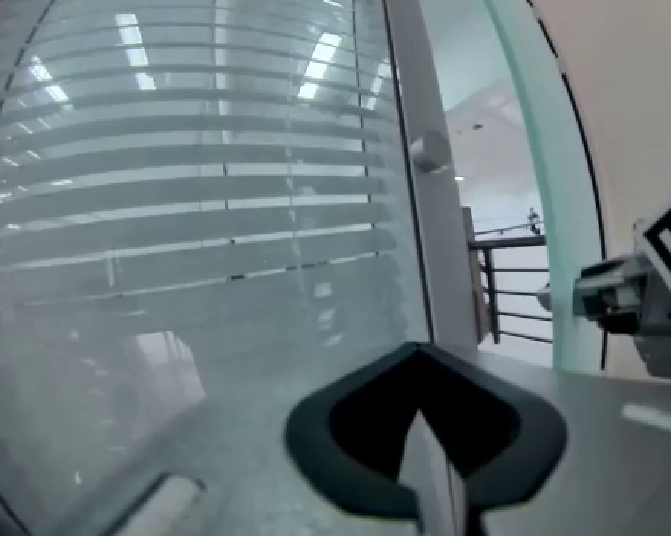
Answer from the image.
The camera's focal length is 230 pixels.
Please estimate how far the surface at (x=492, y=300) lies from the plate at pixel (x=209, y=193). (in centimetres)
There isn't a plate in this view.
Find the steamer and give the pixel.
I can't see the steamer here.
Say which is nearer to the lens: the black railing or the surface at (x=196, y=278).
The surface at (x=196, y=278) is closer.
